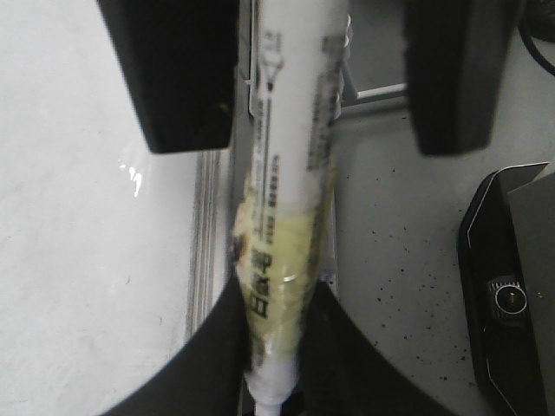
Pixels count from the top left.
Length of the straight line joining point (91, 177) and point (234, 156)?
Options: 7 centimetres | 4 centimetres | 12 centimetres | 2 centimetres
7 centimetres
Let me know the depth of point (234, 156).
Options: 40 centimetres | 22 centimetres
22 centimetres
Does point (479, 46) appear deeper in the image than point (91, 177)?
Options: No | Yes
No
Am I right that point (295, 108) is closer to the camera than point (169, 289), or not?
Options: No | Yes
Yes
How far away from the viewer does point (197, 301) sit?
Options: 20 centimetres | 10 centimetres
20 centimetres
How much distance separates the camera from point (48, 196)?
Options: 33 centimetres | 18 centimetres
18 centimetres
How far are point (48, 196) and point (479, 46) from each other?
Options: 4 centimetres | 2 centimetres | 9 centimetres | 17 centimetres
17 centimetres
